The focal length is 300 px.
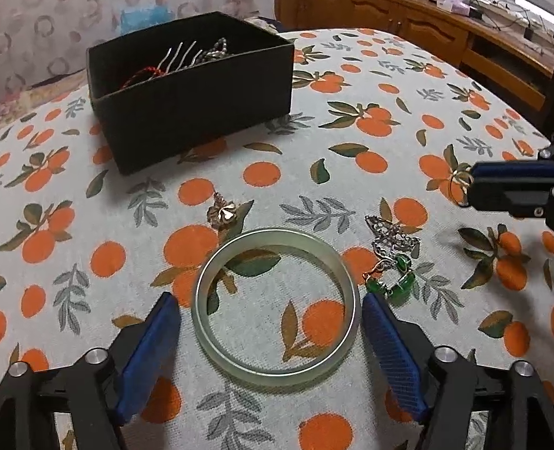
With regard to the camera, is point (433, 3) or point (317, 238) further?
point (433, 3)

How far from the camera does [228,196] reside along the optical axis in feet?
0.534

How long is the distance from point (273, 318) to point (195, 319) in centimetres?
3.3

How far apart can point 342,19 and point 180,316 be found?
5.999 feet

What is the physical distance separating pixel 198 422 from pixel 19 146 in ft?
0.913

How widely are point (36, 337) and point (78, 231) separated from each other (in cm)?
6.6

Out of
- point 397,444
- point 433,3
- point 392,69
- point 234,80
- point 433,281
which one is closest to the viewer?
point 397,444

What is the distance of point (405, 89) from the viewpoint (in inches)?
9.93

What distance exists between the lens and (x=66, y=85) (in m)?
0.923

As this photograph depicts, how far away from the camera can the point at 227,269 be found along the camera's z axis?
0.136m

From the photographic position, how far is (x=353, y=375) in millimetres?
108

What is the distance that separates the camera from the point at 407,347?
79 mm

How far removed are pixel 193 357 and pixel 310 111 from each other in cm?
18.5

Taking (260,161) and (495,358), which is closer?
(495,358)

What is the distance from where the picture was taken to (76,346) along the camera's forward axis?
0.107m

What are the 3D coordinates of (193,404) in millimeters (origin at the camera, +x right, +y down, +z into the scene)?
(-32, 71, 99)

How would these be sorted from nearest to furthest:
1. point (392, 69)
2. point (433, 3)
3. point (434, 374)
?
point (434, 374) < point (392, 69) < point (433, 3)

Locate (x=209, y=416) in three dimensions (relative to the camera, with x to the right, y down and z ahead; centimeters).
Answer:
(-2.5, 7.4, 9.6)

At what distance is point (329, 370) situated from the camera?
0.110 meters

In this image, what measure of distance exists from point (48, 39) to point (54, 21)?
127mm

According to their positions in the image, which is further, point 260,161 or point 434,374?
point 260,161

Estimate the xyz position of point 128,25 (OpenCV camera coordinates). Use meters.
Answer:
(-0.944, -1.270, 1.422)

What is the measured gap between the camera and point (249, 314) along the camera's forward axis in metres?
0.124
